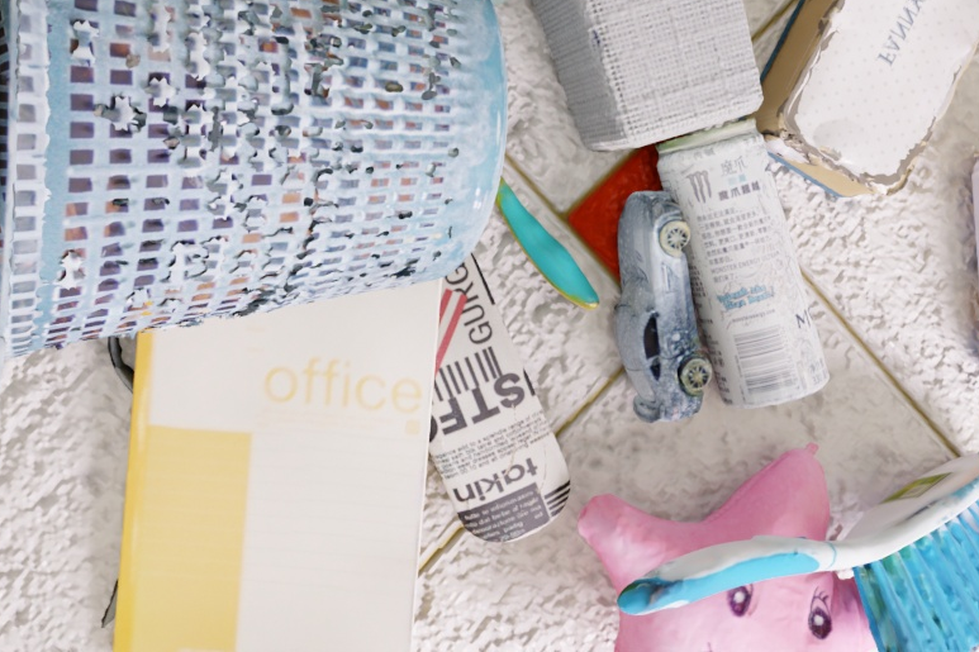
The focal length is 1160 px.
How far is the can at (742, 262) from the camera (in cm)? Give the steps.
Edge pixels: (704, 130), (781, 403)
Physical size ≈ 15.0 cm
Apparent size = √((781 - 704)² + (403 - 130)²) = 284 px
Depth = focal length · physical size / apparent size = 1160 · 15.0 / 284 = 61.3 cm
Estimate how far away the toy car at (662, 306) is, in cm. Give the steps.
Edge pixels: (637, 192), (674, 421)
Physical size ≈ 12.1 cm
Apparent size = √((674 - 637)² + (421 - 192)²) = 232 px
Depth = focal length · physical size / apparent size = 1160 · 12.1 / 232 = 60.5 cm
